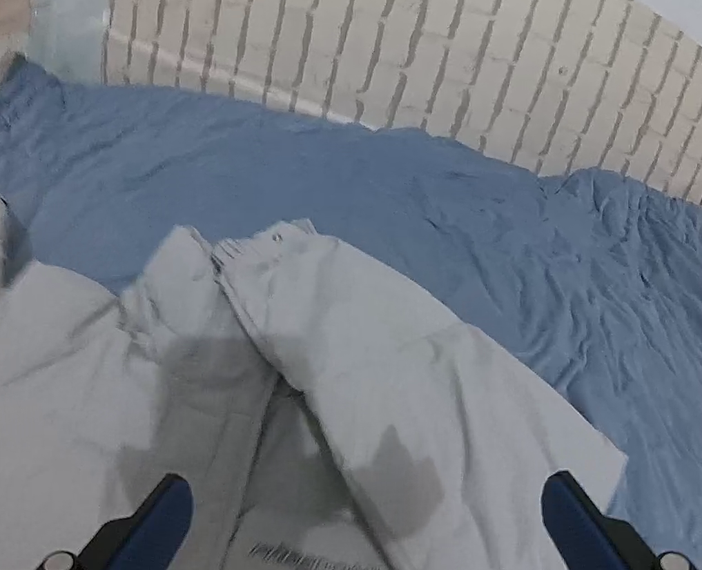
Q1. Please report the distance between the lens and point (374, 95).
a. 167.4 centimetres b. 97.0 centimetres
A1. b

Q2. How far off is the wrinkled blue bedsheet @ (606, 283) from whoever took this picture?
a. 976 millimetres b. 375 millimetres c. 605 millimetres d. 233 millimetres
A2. c

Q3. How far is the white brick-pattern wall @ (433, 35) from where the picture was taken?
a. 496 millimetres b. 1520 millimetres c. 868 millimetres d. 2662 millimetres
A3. c

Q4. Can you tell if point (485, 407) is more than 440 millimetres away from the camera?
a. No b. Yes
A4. a

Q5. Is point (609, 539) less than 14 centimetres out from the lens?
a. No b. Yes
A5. b

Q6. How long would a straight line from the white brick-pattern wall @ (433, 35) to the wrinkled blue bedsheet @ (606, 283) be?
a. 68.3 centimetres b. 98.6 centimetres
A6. a

